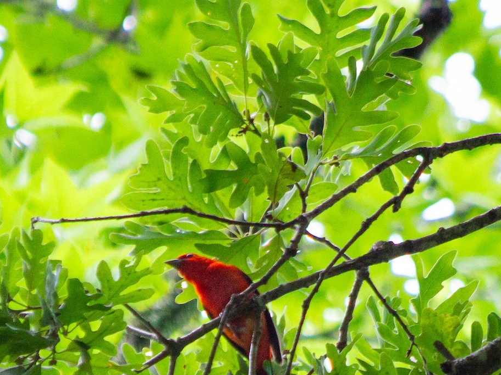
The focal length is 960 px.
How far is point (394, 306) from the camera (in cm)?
93.9
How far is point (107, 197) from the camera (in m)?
1.302
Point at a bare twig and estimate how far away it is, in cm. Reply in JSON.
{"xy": [164, 211], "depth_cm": 86.2}
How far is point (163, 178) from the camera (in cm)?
89.0
